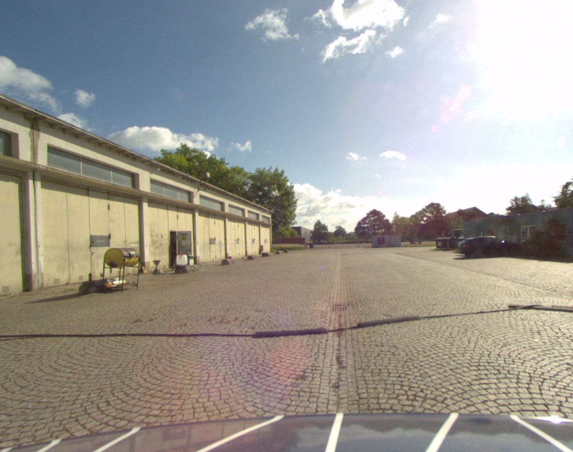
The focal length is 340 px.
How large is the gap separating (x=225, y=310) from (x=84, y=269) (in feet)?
26.5

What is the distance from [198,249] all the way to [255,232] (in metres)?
15.7

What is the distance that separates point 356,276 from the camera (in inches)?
584

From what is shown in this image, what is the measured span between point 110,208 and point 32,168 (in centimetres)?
410

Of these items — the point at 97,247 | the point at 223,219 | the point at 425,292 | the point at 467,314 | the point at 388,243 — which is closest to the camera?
the point at 467,314

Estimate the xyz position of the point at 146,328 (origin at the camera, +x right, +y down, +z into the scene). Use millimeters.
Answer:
(-2590, 1994, 6930)

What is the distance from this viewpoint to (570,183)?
138ft

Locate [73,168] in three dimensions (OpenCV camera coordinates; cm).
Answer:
(-755, -205, 1401)

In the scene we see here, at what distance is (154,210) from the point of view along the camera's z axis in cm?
1909

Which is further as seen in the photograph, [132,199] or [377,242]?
[377,242]

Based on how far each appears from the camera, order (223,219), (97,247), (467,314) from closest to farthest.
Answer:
(467,314)
(97,247)
(223,219)

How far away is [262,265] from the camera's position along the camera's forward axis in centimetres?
2324

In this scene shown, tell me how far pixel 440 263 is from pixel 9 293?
20.1m

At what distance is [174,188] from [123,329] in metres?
15.4

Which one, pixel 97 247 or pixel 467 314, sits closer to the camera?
pixel 467 314

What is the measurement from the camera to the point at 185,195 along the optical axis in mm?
22810

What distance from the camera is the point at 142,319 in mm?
7926

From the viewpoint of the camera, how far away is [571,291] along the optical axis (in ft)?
28.1

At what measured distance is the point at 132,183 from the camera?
17.7 meters

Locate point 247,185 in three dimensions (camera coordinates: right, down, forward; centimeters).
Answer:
(-483, -538, 4798)

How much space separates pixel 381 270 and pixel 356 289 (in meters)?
6.31

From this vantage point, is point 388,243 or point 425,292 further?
point 388,243

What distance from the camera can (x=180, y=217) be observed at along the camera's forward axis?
71.8ft
